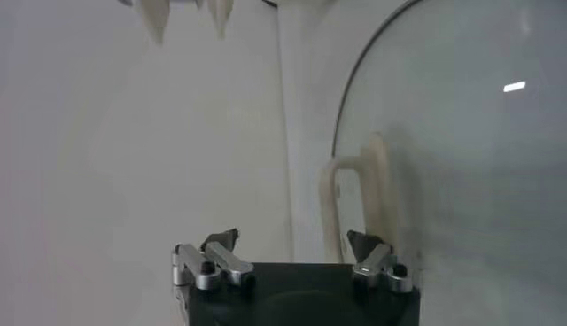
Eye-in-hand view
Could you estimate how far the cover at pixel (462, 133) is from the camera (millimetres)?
170
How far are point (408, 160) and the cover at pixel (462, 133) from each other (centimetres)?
5.2
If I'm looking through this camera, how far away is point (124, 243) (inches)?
19.9
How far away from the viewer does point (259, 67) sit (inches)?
22.6
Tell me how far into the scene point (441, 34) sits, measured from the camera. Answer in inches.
6.9
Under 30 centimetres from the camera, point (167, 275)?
no
